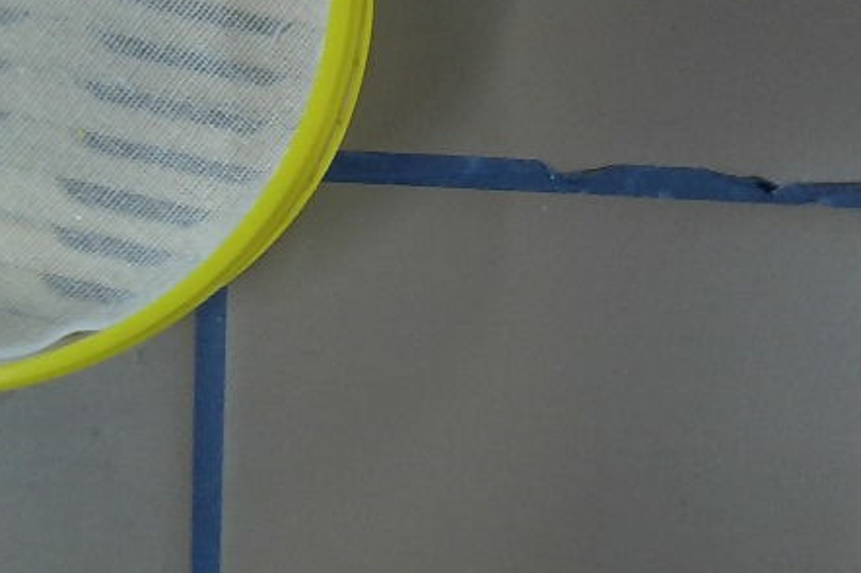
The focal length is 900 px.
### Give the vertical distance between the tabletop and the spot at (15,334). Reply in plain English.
Measured up from the tabletop, the spot at (15,334) is at 32 millimeters.

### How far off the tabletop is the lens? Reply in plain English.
The camera is 285 millimeters above the tabletop.

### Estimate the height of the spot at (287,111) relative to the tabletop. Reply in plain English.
Measured up from the tabletop, the spot at (287,111) is at 27 millimeters.

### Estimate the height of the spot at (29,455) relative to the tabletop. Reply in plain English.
The spot at (29,455) is 0 millimeters above the tabletop.

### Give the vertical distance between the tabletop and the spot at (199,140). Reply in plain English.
The spot at (199,140) is 26 millimeters above the tabletop.

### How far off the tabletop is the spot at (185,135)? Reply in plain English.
Relative to the tabletop, the height of the spot at (185,135) is 26 millimeters.

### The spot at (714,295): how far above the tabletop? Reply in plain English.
The spot at (714,295) is 0 millimeters above the tabletop.

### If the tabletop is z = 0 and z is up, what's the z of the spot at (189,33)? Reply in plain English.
The spot at (189,33) is 26 millimeters above the tabletop.

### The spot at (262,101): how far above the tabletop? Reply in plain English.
Relative to the tabletop, the height of the spot at (262,101) is 26 millimeters.

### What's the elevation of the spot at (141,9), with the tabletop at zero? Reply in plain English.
The spot at (141,9) is 26 millimeters above the tabletop.

